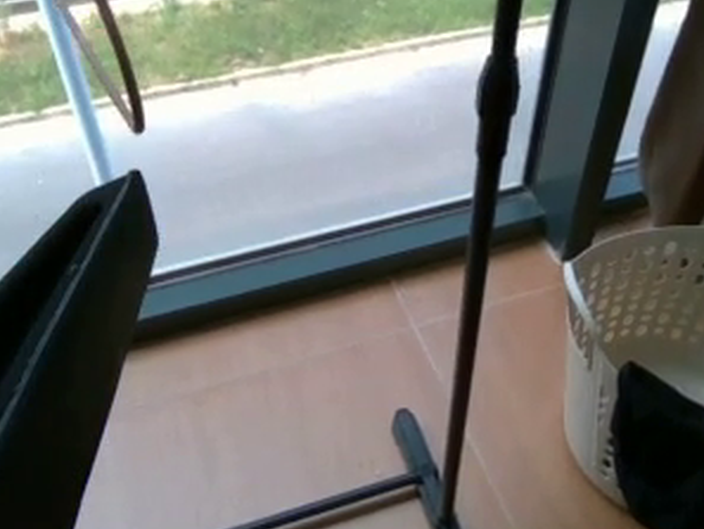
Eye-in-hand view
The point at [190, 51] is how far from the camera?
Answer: 4.3 feet
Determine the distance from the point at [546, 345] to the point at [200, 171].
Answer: 2.4 feet
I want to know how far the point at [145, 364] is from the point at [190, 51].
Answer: 1.9 feet
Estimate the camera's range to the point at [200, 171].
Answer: 5.0 feet
